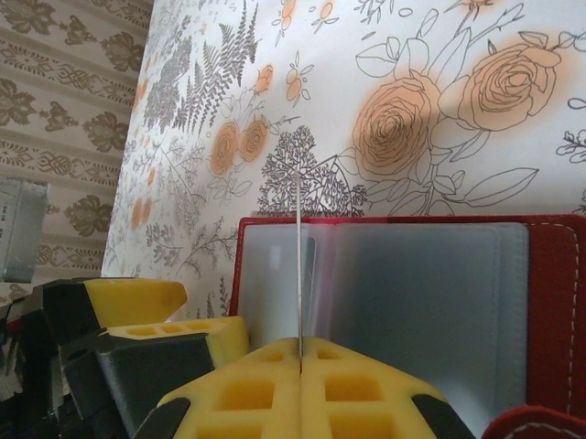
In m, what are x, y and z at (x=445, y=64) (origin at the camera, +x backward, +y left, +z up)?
(-0.123, -0.052, 0.054)

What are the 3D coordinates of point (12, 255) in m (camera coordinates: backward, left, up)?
(-0.138, 0.111, -0.014)

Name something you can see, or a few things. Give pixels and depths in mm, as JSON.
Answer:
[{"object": "red wallet", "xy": [549, 293], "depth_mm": 75}]

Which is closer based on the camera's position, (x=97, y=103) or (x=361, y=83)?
(x=361, y=83)

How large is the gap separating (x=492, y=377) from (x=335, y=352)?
3.5 centimetres

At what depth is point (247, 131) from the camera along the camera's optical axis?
230 millimetres

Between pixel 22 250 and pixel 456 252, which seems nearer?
pixel 456 252

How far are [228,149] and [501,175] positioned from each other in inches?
7.24

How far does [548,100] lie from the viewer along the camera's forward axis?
9.5 centimetres

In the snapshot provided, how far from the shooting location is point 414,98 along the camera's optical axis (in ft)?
0.429

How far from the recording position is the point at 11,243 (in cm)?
13.8

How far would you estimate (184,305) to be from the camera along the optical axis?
26.3cm

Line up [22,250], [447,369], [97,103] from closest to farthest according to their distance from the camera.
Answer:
[447,369] → [22,250] → [97,103]

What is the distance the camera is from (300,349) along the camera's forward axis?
0.081m

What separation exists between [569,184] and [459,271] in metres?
0.036

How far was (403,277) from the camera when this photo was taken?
9.9cm

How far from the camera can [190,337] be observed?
0.138 metres
